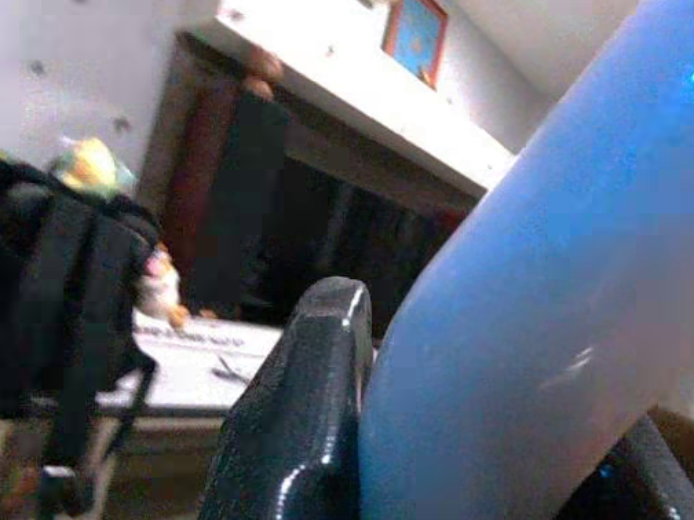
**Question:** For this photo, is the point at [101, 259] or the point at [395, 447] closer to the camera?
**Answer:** point at [395, 447]

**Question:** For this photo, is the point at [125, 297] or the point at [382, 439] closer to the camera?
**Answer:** point at [382, 439]

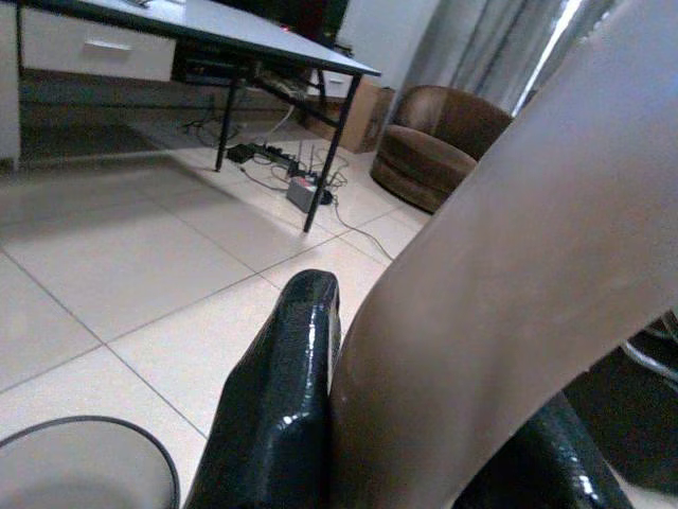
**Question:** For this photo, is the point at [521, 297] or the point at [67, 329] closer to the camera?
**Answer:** point at [521, 297]

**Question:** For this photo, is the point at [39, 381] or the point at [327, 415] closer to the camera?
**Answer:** point at [327, 415]

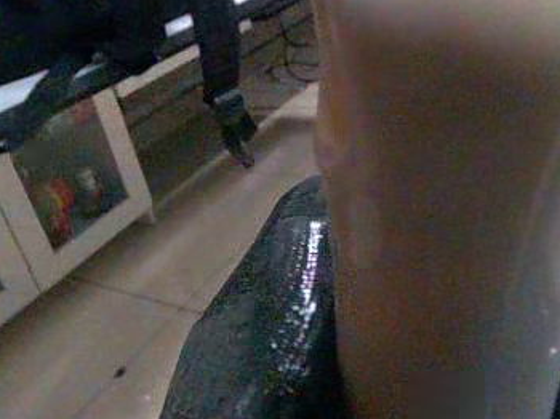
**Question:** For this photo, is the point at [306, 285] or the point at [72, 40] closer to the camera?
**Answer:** point at [306, 285]

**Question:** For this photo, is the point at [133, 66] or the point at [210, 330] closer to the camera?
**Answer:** point at [210, 330]

